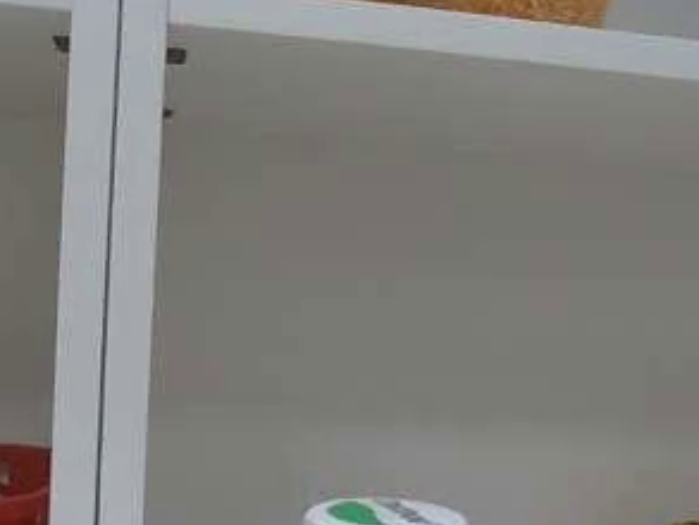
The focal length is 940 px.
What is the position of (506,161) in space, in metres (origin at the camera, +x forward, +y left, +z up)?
(0.666, -0.108, 0.069)

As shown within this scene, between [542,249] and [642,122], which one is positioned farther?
[542,249]

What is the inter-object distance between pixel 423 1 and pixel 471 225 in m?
0.199

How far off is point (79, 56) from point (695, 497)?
557 mm

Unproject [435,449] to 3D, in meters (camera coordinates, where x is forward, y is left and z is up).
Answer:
(0.656, -0.060, -0.133)

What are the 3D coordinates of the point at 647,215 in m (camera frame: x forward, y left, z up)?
(0.694, -0.214, 0.032)

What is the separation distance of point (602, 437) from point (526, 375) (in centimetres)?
7.7

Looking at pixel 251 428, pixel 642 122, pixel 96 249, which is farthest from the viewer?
pixel 251 428

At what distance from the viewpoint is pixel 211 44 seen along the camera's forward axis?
16.13 inches

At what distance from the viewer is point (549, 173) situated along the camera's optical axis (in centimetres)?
67.6

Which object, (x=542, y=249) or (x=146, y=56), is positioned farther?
(x=542, y=249)

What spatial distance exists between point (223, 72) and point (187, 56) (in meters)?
0.032

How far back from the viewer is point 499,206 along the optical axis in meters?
0.668

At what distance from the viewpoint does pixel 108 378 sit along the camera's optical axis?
0.370 meters

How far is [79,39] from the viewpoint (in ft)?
1.223

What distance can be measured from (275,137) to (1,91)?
0.182m

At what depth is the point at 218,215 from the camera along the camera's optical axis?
0.623m

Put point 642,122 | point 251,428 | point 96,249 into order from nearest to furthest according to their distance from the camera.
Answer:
point 96,249
point 642,122
point 251,428

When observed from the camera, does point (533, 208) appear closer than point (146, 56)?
No

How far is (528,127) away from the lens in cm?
55.6

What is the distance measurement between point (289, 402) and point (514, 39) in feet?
1.017

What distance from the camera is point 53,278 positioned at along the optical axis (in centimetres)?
59.5

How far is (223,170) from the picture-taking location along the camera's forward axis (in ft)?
2.046
